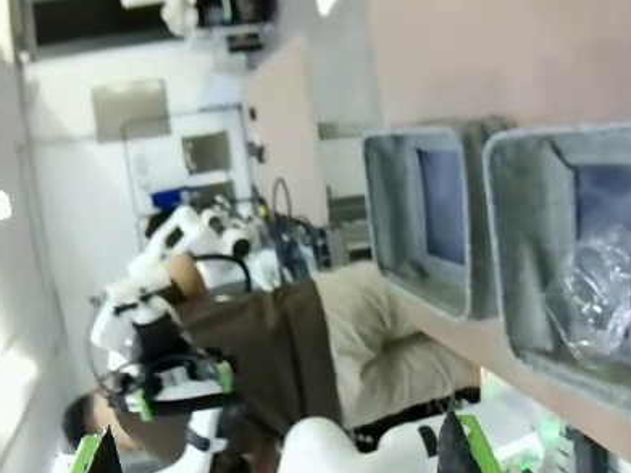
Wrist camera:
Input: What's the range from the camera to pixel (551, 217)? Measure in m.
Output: 0.56 m, roughly.
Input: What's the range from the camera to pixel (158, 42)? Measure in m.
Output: 5.99 m, roughly.
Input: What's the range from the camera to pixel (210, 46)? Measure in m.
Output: 6.12 m, roughly.
